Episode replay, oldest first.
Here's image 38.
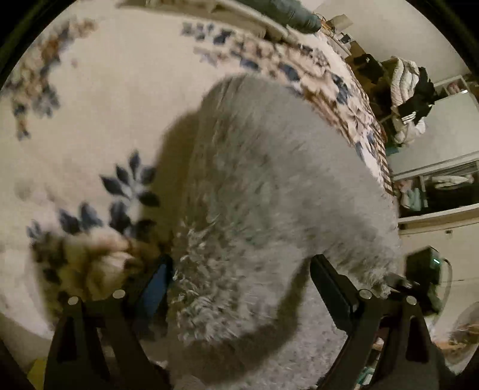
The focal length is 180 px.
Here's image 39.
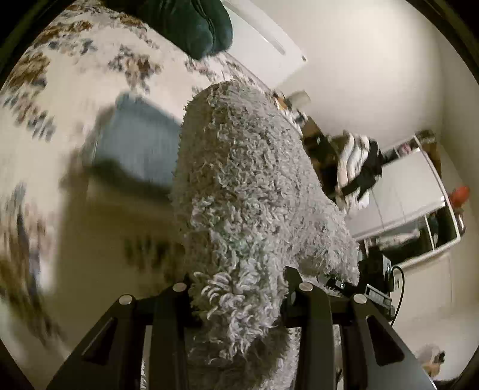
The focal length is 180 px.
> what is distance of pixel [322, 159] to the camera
171.1 cm
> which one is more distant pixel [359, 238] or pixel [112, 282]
Pixel [359, 238]
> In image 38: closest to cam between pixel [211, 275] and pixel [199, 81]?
Pixel [211, 275]
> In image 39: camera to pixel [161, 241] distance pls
30.0 cm
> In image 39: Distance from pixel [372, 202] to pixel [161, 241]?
265.9 cm
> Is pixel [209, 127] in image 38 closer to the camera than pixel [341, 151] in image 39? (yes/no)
Yes
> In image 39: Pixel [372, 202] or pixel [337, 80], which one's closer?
Pixel [337, 80]
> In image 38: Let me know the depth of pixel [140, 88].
12.4 cm
